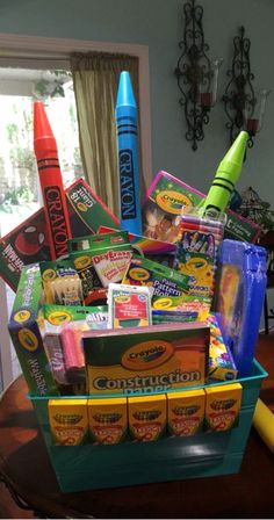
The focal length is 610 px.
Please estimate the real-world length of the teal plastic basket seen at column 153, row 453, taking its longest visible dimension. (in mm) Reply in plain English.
Measured end to end, the teal plastic basket seen at column 153, row 453 is approximately 337 millimetres.
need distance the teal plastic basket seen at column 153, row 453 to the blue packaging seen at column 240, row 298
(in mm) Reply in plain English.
Going straight from the teal plastic basket seen at column 153, row 453 to the blue packaging seen at column 240, row 298 covers 309 millimetres.
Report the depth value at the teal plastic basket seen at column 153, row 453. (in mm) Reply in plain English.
The range from the camera to the teal plastic basket seen at column 153, row 453 is 1019 millimetres.
